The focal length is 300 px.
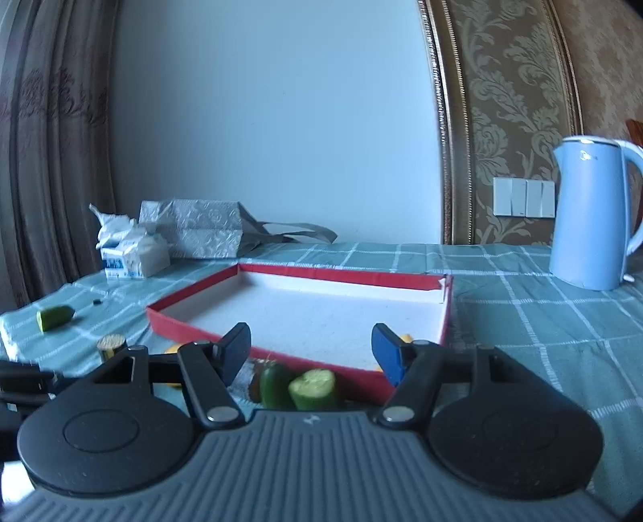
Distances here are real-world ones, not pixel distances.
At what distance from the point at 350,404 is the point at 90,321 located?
38.7 cm

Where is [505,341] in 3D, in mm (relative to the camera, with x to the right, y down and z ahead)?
(194, 85, 244)

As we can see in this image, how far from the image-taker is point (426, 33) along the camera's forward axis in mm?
522

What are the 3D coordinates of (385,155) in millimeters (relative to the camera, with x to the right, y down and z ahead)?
(192, -260, 726)

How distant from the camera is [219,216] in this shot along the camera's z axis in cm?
59.2

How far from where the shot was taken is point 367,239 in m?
0.803

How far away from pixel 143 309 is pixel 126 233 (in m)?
0.227

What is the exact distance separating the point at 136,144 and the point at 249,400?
1.157 m

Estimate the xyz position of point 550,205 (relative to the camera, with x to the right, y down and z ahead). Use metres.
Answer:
(0.570, -0.120, 0.537)

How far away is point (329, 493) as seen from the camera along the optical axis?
0.037 meters

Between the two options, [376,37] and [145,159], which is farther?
[145,159]

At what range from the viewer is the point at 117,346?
0.764 ft

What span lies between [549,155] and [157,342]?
845 millimetres

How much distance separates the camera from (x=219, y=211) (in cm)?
58.9

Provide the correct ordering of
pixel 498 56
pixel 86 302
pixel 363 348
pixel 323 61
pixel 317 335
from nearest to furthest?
pixel 363 348 → pixel 317 335 → pixel 86 302 → pixel 498 56 → pixel 323 61

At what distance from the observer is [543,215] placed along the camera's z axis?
550 mm

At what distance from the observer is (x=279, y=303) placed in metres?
0.384

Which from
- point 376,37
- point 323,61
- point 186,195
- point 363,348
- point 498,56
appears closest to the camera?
point 363,348

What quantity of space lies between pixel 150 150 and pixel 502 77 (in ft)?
3.815

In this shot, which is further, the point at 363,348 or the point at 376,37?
the point at 376,37

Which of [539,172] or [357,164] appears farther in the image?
[357,164]

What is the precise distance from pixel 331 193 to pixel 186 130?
1.828 ft

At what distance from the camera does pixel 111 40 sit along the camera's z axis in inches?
33.99
